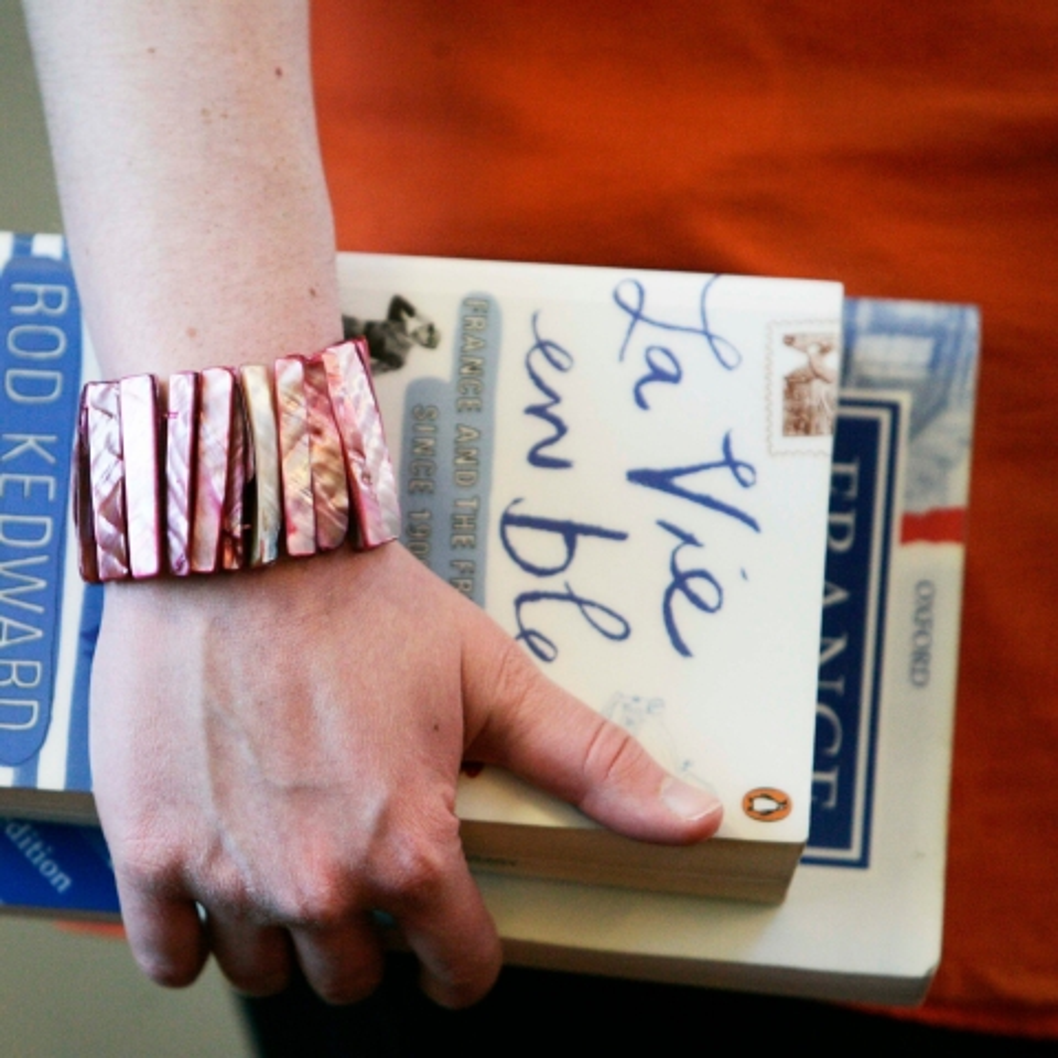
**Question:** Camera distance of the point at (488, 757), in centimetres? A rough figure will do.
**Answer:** 39cm.

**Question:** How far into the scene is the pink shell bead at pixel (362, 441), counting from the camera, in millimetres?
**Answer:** 365mm.

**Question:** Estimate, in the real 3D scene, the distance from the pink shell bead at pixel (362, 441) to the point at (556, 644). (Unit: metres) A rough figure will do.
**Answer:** 0.07m.

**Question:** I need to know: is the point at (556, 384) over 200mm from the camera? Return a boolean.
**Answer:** True

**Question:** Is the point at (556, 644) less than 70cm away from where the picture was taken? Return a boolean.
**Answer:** True

